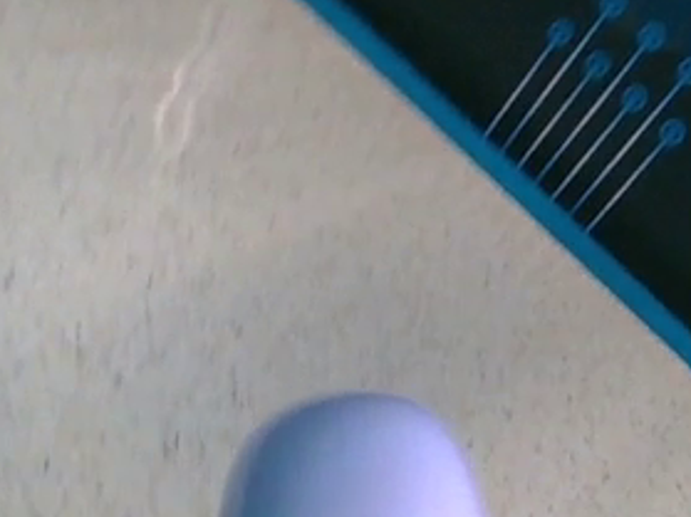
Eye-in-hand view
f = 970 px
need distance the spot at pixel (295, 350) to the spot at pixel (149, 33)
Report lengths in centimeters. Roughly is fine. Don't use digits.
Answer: twenty-five centimetres
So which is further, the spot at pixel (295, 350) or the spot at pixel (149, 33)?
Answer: the spot at pixel (149, 33)
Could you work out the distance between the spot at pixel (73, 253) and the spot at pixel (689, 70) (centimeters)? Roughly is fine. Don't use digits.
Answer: forty-five centimetres
